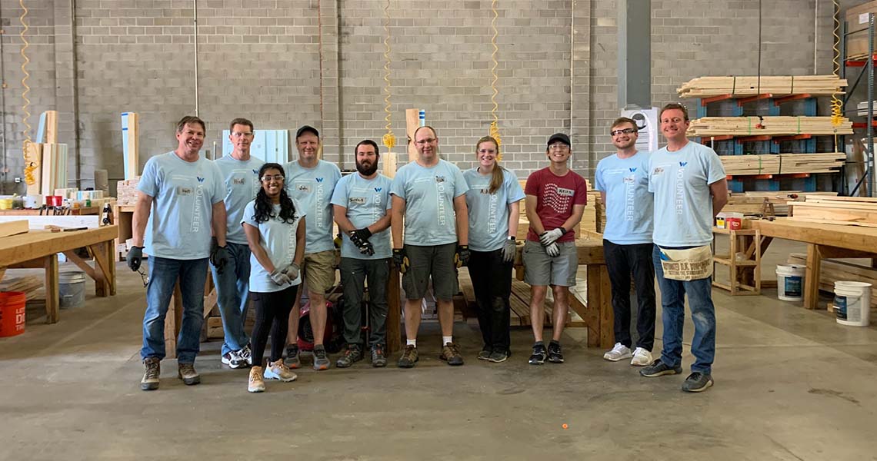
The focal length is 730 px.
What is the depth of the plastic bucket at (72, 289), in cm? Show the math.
Edges: (72, 270), (72, 307)
Real span: about 38.8 cm
Span in pixels = 307 - 270 = 37 px
Depth = focal length * real span / span in pixels = 730 * 38.8 / 37 = 765.5 cm
